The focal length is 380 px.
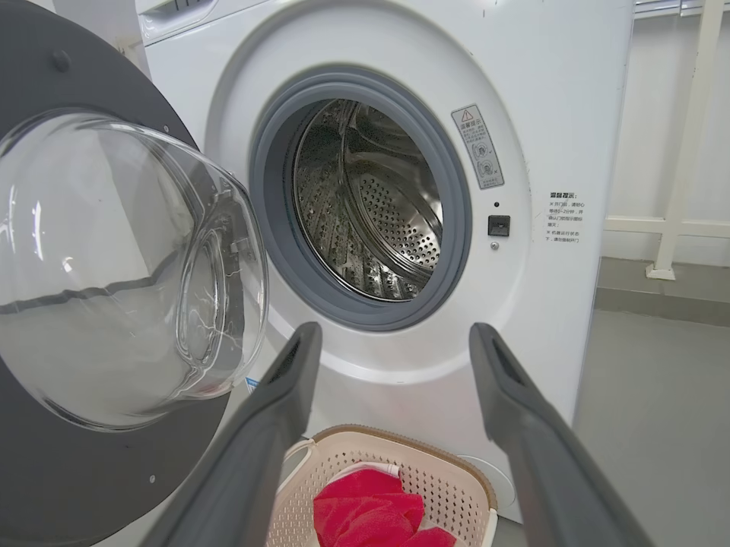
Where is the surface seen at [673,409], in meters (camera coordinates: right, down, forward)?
(0.602, 0.268, 0.687)

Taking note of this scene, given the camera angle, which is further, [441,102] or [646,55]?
[646,55]

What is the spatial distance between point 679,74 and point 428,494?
3.614ft

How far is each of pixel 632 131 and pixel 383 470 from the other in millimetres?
1032

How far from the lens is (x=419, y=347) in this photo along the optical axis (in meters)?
0.503

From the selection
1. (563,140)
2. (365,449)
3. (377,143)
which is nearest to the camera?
(563,140)

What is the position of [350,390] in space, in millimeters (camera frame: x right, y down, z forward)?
(-23, 183, 581)

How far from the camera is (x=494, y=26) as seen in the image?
11.83 inches

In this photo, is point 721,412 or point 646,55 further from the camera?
point 646,55

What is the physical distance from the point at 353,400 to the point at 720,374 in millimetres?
807

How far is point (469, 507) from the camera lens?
0.475 m

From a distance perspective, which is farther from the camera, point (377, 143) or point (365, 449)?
point (377, 143)

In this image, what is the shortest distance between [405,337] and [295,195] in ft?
0.939

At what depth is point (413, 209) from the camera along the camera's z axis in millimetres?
754

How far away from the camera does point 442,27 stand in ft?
1.048

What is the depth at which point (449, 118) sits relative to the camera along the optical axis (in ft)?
1.198

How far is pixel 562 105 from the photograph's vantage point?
29.7 cm

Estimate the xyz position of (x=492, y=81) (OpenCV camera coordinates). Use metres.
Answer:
(0.110, -0.167, 0.317)

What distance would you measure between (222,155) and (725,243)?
1.290 metres

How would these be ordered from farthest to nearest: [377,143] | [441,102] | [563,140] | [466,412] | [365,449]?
[377,143] → [365,449] → [466,412] → [441,102] → [563,140]

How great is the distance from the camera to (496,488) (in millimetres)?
497

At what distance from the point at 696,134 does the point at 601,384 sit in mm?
619

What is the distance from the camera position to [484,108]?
34.2 centimetres
